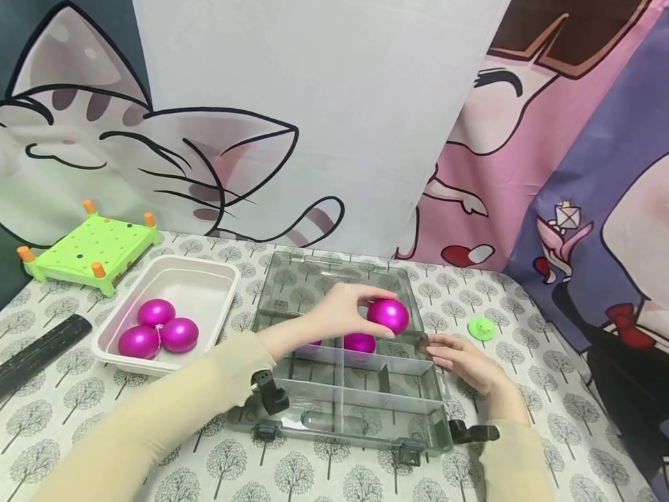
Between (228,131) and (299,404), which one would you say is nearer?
(299,404)

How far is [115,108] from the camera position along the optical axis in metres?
0.52

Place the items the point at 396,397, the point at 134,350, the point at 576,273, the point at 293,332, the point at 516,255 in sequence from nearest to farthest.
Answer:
1. the point at 293,332
2. the point at 134,350
3. the point at 396,397
4. the point at 576,273
5. the point at 516,255

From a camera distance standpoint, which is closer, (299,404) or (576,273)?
(299,404)

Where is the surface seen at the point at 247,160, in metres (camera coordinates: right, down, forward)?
(-0.163, -0.190, 0.600)

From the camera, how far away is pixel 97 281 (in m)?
0.53

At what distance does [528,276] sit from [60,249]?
0.95 m

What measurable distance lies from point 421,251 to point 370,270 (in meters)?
0.14

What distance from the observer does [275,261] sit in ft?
2.32

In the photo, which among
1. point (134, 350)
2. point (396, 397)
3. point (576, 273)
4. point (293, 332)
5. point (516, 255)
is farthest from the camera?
point (516, 255)

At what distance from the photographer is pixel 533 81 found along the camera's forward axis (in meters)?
0.53

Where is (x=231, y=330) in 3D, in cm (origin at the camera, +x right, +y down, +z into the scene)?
(-18.1, 15.6, 55.9)

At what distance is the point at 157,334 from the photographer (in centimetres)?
47.9

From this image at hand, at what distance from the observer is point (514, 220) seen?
0.69 meters

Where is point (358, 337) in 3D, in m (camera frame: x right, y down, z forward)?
(0.039, 0.161, 0.550)

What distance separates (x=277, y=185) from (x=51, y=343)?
0.47 metres

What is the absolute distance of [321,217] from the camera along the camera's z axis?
70.1cm

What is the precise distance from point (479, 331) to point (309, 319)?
384mm

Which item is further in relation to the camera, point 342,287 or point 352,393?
point 352,393

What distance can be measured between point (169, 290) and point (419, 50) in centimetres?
61.7

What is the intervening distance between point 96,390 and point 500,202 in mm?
770

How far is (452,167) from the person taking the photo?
25.43 inches

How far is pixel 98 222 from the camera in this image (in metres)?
0.63
